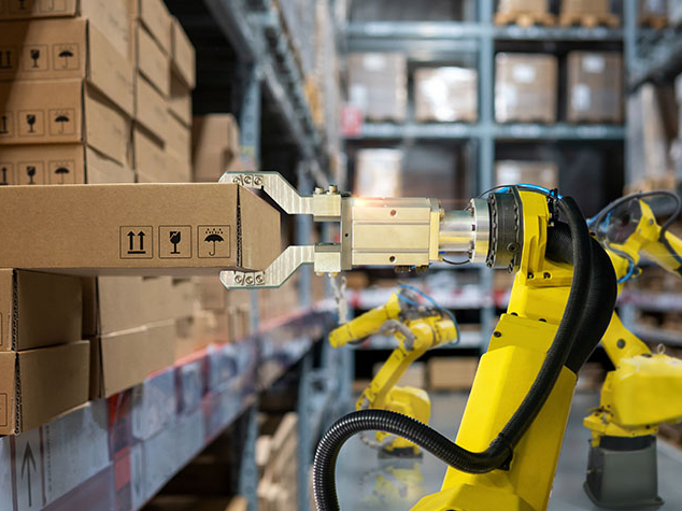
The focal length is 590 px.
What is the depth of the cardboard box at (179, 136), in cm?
156.5
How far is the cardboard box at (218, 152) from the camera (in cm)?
199.8
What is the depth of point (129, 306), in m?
1.06
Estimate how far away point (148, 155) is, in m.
1.31
